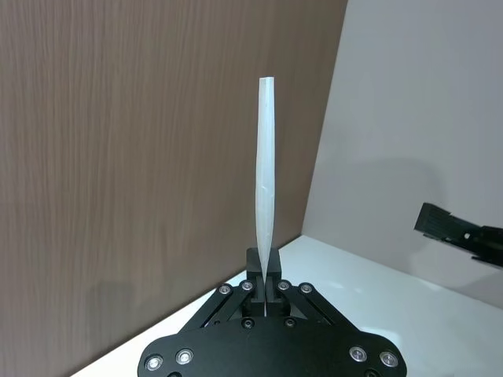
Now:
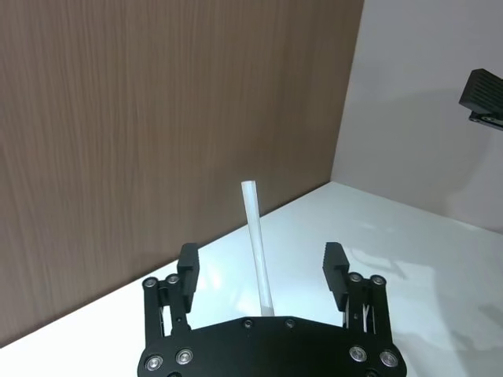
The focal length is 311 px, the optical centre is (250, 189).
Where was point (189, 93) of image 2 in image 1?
[167, 166]
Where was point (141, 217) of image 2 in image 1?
[111, 290]
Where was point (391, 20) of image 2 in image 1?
[358, 91]
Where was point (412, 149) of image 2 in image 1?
[378, 209]
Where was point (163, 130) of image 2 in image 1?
[140, 204]
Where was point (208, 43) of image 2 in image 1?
[189, 120]
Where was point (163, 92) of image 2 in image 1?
[142, 168]
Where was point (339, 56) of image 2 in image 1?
[311, 120]
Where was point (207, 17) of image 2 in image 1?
[189, 97]
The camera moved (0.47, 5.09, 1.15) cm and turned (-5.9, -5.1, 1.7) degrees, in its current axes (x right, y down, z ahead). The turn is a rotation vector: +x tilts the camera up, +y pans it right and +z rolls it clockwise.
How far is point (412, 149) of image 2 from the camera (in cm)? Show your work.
Match in image 1: (378, 209)
Lens distortion: small
Corrected for the turn = (378, 209) rotated by (5.9, 5.1, -1.7) degrees = (412, 173)
Shift in y = 173 - 149 = 24 px
Pixels from centre = 173 - 189 = -16 px
Depth = (focal length * move down - pixels from centre * move ahead) / shift = (311 * 5.09 - (-16) * 1.15) / 24 = (1582.99 - (-18.4)) / 24 = 1601.39 / 24 = 66.7 cm
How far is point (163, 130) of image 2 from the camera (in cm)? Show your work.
Match in image 1: (140, 204)
Lens distortion: small
Corrected for the turn = (140, 204) rotated by (5.9, 5.1, -1.7) degrees = (170, 175)
Shift in y = 175 - 130 = 45 px
Pixels from centre = 175 - 189 = -14 px
Depth = (focal length * move down - pixels from centre * move ahead) / shift = (311 * 5.09 - (-14) * 1.15) / 45 = (1582.99 - (-16.1)) / 45 = 1599.09 / 45 = 35.5 cm
